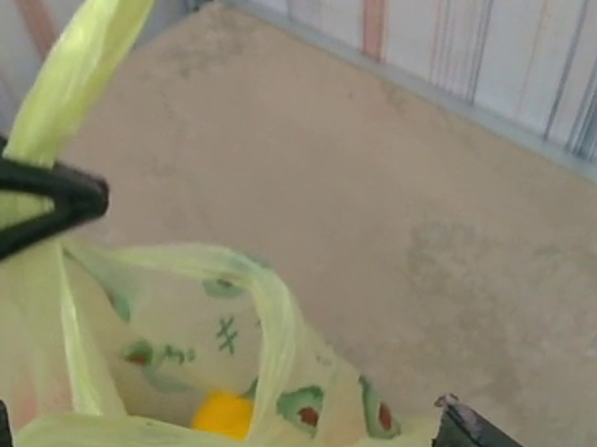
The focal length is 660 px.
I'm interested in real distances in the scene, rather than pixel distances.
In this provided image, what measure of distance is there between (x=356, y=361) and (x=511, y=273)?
157mm

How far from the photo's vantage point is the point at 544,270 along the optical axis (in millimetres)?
584

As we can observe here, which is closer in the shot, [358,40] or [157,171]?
[157,171]

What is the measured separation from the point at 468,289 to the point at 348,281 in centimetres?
10.0

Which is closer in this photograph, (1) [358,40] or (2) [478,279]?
(2) [478,279]

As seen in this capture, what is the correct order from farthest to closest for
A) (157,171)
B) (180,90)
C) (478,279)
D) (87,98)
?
(180,90) > (157,171) > (478,279) > (87,98)

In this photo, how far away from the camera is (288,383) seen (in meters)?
0.303

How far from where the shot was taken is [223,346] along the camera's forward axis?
0.367 meters

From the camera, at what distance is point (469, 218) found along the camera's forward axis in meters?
0.625

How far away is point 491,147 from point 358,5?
23.9 cm

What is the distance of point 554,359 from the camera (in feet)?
1.743

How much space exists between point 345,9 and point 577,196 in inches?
13.75

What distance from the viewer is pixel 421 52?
29.74 inches

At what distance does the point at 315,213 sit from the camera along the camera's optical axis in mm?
641

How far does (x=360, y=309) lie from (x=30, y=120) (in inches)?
15.36

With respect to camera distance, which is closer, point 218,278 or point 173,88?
point 218,278

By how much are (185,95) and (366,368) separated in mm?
406

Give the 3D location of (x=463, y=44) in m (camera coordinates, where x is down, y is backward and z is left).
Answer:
(-0.188, -0.706, -0.170)

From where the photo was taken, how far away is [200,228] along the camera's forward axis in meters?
0.640

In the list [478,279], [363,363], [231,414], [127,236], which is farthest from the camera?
[127,236]

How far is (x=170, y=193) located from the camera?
67.3 cm

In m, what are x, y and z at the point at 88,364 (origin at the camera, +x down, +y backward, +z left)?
(0.061, -0.275, 0.090)

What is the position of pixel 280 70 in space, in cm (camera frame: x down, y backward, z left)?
(-18.4, -78.9, 2.3)
